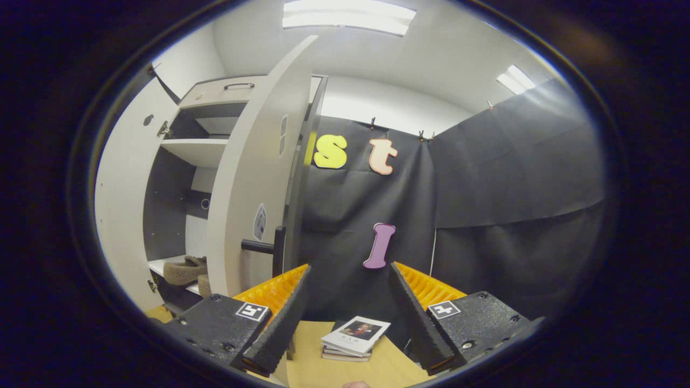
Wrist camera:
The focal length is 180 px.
### So how far is point (365, 193) from point (407, 226), in m? Roughly is fine.
0.31

### So how far is point (411, 194) from point (380, 285), in m? Roughly is fine.
0.61

### So how far is point (338, 83) from point (339, 305), in m? Roughly is fine.
2.21

### Find the distance between point (339, 305) and the camera. Use m. Roughly is fine.
0.77

### So how far away from us is point (411, 194) in this picture, in m? Roughly is fine.
0.93

